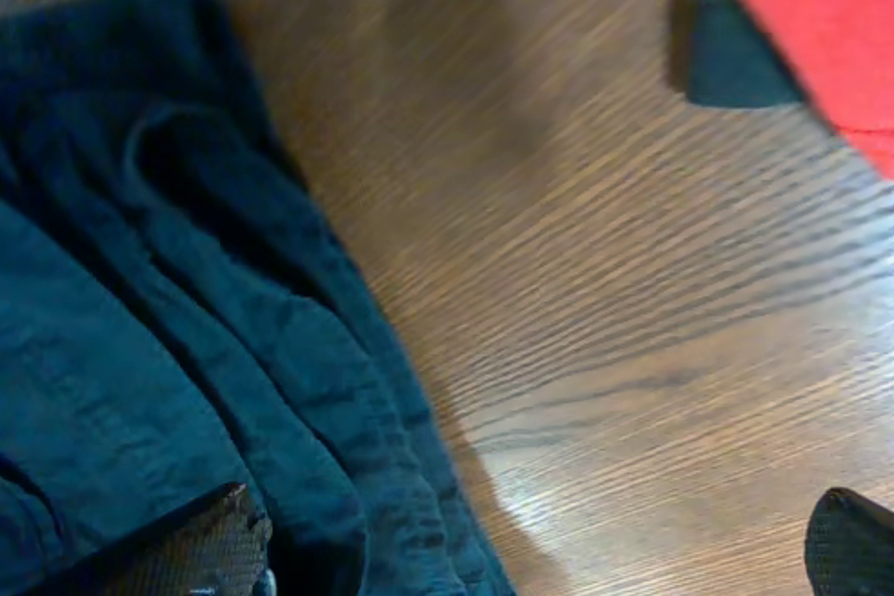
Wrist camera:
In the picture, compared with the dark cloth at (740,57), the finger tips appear lower.
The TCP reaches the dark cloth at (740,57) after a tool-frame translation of 2in right, 3in up and 3in forward.
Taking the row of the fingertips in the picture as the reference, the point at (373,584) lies below it.
